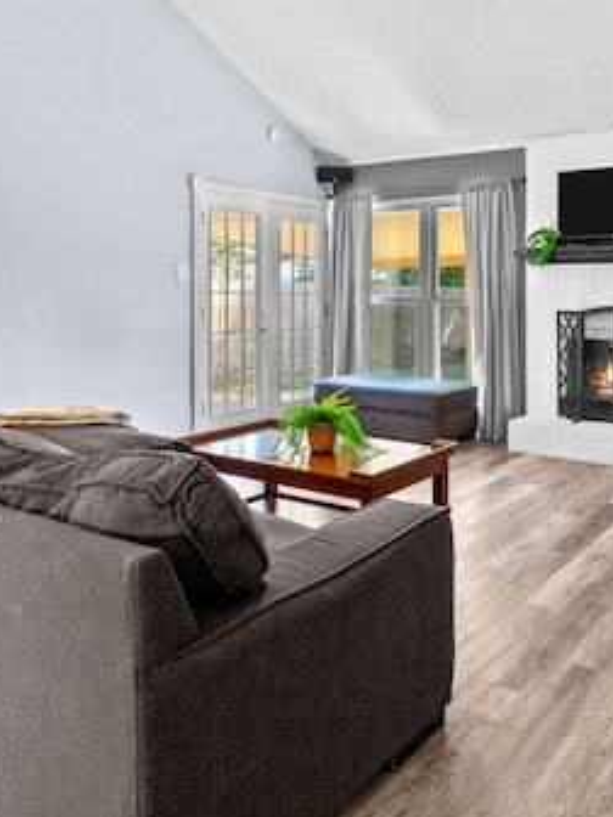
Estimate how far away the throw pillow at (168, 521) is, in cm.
138.3
